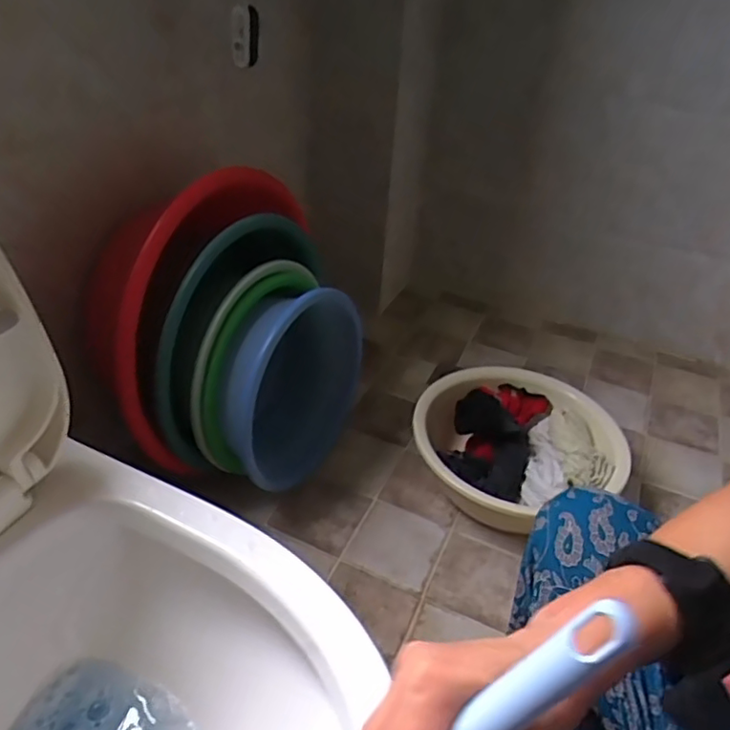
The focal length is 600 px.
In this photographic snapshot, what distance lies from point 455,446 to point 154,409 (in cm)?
55.4

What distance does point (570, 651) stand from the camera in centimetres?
24.6

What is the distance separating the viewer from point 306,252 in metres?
1.104

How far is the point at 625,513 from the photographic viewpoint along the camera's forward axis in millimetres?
531

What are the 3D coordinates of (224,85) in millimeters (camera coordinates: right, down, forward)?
(-261, -518, 1115)

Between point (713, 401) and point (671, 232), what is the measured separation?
1.428ft

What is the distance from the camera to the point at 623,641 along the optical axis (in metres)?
0.238

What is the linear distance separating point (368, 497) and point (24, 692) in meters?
0.638

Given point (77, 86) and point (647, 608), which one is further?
point (77, 86)

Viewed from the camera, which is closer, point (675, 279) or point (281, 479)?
point (281, 479)

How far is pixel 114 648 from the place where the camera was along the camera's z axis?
2.026ft

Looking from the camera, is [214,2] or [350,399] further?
[350,399]

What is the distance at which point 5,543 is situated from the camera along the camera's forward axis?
0.586m

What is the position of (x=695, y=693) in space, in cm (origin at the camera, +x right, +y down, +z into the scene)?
(17.1, 17.0, 31.2)

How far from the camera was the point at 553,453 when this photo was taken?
115.1 cm

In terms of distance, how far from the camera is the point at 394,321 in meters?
1.638

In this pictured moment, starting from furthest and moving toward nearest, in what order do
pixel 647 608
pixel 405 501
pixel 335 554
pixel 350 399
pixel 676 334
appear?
pixel 676 334
pixel 350 399
pixel 405 501
pixel 335 554
pixel 647 608

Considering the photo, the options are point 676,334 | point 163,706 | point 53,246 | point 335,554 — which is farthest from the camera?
point 676,334

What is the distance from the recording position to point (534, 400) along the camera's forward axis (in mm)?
1217

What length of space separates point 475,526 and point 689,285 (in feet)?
2.653

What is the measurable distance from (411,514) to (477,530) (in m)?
0.121

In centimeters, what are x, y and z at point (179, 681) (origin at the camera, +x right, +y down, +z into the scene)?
(-18.8, 32.0, 60.8)

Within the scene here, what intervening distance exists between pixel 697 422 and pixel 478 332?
21.61 inches
